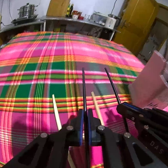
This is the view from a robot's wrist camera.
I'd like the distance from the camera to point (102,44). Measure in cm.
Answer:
41.6 cm
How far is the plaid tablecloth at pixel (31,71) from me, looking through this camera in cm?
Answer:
17.8 cm
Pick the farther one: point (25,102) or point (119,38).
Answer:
point (119,38)
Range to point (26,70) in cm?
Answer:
17.7 cm
